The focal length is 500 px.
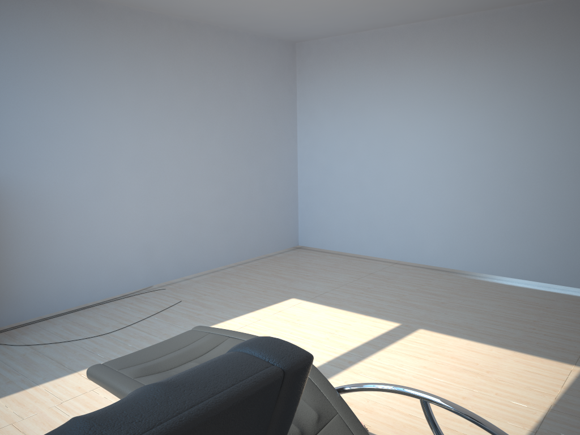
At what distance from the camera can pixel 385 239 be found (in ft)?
21.4

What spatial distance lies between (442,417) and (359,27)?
15.5 feet

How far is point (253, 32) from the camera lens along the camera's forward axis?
6.31m

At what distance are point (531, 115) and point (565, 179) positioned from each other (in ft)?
2.45

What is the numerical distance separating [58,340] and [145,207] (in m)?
1.70

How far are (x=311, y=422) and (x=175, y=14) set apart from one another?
15.5 ft

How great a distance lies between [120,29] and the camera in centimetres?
496

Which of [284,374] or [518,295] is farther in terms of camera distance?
[518,295]

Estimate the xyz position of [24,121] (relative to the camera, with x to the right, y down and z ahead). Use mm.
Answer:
(-2294, -828, 4334)

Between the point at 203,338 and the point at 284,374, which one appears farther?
the point at 203,338

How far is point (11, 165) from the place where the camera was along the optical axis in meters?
4.29

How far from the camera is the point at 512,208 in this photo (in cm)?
548

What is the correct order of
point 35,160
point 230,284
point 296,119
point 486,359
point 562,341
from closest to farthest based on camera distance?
point 486,359 < point 562,341 < point 35,160 < point 230,284 < point 296,119

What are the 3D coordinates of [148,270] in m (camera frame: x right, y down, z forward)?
(-1.54, 0.58, 5.46)

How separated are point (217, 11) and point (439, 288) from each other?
3752mm

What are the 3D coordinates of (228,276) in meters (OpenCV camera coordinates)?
(-0.73, 0.70, 6.00)

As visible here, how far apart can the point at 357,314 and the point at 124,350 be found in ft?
6.72

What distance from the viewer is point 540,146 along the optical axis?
5232 millimetres

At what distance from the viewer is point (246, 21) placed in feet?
18.7

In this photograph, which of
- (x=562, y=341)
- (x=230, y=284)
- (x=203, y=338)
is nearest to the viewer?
(x=203, y=338)

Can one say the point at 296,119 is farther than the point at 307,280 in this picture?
Yes

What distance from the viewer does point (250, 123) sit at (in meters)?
6.47

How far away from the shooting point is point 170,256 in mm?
5673
